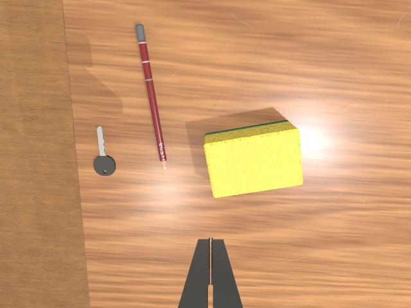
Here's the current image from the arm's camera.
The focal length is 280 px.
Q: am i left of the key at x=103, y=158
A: no
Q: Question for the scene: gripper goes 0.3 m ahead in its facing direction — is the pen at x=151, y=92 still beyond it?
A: no
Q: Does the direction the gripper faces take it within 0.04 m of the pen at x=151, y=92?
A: no
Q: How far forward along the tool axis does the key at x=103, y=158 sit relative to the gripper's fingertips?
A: 144 mm
